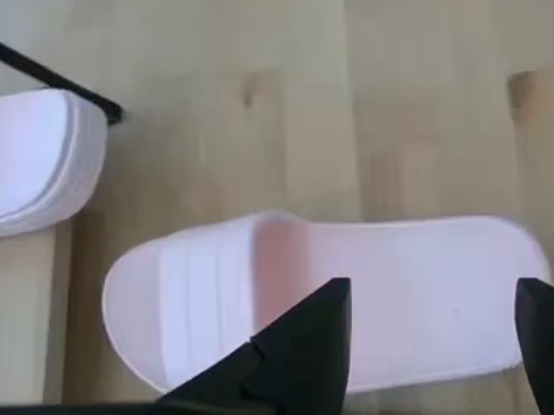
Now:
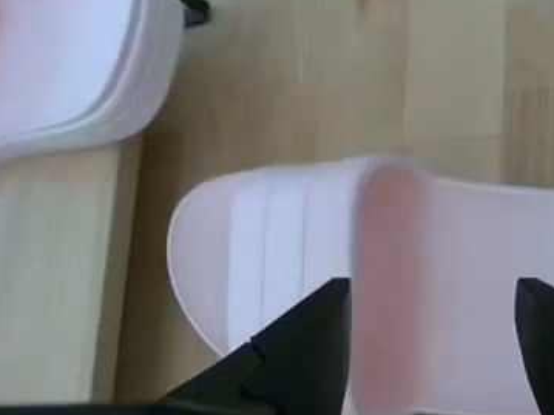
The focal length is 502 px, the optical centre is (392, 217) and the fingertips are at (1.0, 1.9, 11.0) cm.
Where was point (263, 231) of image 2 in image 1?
[187, 279]
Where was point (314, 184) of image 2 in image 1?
[223, 237]
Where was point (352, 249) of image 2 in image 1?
[254, 281]
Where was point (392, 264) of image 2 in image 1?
[285, 289]
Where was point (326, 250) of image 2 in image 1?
[235, 287]
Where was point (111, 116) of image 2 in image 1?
[52, 203]
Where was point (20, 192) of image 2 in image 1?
out of view
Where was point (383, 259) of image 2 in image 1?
[277, 286]
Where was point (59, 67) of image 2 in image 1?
[0, 169]
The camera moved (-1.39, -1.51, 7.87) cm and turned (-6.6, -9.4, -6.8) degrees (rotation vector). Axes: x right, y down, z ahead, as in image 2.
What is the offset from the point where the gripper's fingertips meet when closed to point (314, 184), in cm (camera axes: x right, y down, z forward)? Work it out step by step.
In image 1: (223, 237)
Lens distortion: small
Corrected for the turn = (223, 237) rotated by (6.6, 9.4, 6.8) degrees = (312, 165)
Disparity in y = 165 - 184 = -19 px
Pixels from centre = 165 - 217 = -52 px
Depth = (focal length * move down - pixels from centre * move ahead) / disparity = (502 * (-1.51) - (-52) * 7.87) / (-19) = (-758.02 - (-409.24)) / (-19) = -348.78 / (-19) = 18.4 cm
Right of the camera = (x - centre x) * depth / focal length = (314 - 392) * 18.4 / 502 = -2.9 cm
Down from the camera = (y - centre y) * depth / focal length = (184 - 217) * 18.4 / 502 = -1.2 cm
Offset = (right, down, depth) - fingertips = (-2.9, -1.2, 18.4) - (1.0, 1.9, 11.0) = (-3.9, -3.1, 7.4) cm
Between the fingers? no
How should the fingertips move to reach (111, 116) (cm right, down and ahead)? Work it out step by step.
In image 1: (52, 203)
Lens distortion: small
Corrected for the turn = (52, 203) rotated by (6.6, 9.4, 6.8) degrees = (164, 116)
Disparity in x = 164 - 111 = 53 px
Pixels from centre = 164 - 392 = -228 px
Depth = (focal length * move right - pixels from centre * move ahead) / disparity = (502 * (-1.39) - (-228) * 7.87) / 53 = (-697.78 - (-1794.36)) / 53 = 1096.58 / 53 = 20.7 cm
Right of the camera ≈ -11.8 cm
Down from the camera ≈ -4.2 cm
Offset = (right, down, depth) - fingertips = (-11.8, -4.2, 20.7) - (1.0, 1.9, 11.0) = (-12.8, -6.1, 9.7) cm
Between the fingers? no
